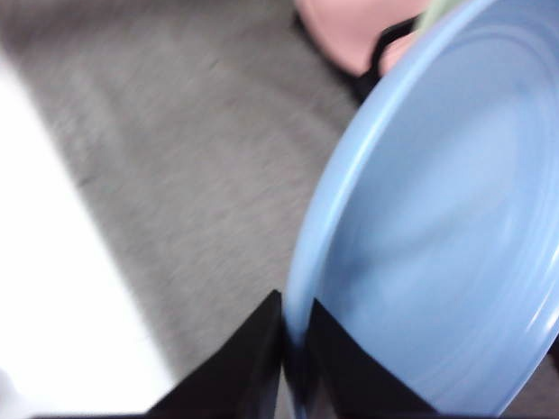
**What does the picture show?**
A close-up of a round, plate-like item tilted near dark gripper fingers, with a grey cloth-like surface behind it and a pink object at the top.

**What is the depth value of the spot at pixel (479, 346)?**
Roughly 7.6 in from the viewpoint.

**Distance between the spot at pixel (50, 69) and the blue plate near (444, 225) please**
Approximately 13.5 in.

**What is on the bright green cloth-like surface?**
The surface is grey, not green.

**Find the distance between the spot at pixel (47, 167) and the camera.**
About 12.5 in.

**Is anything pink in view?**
Yes, there is a pink object at the top.

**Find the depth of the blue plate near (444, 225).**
Its depth is about 6.5 in.

